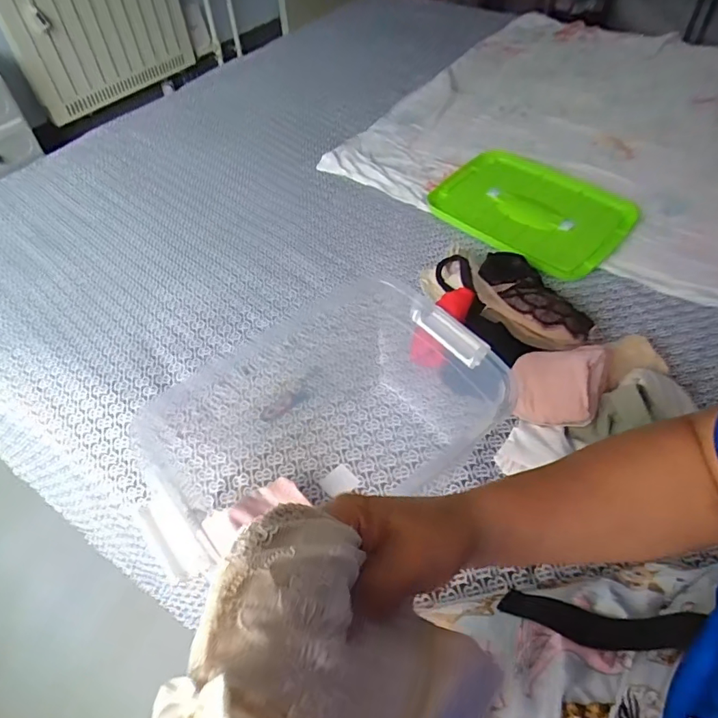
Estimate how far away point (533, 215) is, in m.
0.962
